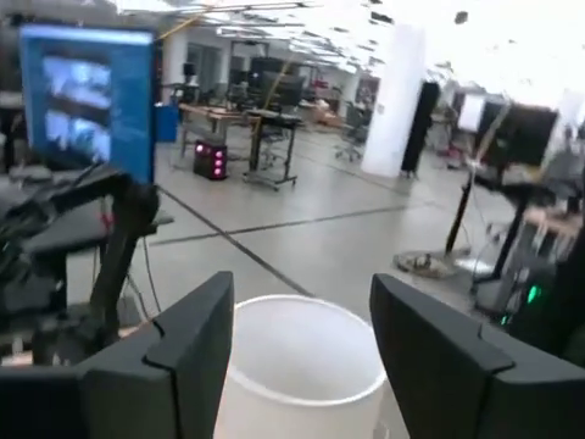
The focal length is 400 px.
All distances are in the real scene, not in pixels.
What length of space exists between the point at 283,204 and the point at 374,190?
1641 millimetres

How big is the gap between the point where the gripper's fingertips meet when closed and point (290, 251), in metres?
3.57

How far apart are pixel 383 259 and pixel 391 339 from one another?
3.85 m

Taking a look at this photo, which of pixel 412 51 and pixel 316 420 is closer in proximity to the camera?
pixel 316 420

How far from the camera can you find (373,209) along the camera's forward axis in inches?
205.69

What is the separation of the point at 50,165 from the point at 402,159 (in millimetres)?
5161

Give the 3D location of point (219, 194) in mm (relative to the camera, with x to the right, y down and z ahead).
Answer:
(-894, -306, 4822)

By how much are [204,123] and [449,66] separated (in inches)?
131.88

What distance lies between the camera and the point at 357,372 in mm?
352

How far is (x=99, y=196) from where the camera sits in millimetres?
627

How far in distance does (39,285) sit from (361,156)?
5.82m

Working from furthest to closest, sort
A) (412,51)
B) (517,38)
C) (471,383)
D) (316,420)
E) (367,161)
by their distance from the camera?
1. (367,161)
2. (412,51)
3. (517,38)
4. (316,420)
5. (471,383)

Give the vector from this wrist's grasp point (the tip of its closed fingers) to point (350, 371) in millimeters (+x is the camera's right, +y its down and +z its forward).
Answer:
(49, 118, 252)

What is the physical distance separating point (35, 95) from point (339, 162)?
202.68 inches

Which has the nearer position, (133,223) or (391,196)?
(133,223)

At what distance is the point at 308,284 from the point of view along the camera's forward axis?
3149mm

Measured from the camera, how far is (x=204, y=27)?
4.98 m

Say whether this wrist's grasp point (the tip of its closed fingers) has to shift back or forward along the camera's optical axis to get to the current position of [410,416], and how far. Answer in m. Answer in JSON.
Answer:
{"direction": "back", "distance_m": 0.024}

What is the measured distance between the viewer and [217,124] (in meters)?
5.44

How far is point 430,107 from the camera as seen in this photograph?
18.315 feet

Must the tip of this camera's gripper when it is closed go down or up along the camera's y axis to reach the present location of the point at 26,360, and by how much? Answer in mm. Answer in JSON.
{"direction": "down", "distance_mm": 157}

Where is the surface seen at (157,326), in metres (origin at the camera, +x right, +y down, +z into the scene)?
(-0.025, 0.020, 0.072)

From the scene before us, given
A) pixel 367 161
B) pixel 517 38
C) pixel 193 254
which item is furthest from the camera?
pixel 367 161

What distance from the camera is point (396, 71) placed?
550.4 centimetres

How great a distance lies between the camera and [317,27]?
5.33m

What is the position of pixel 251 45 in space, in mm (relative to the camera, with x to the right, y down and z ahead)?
(-543, -2275, 5175)

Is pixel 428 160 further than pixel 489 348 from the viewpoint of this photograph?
Yes
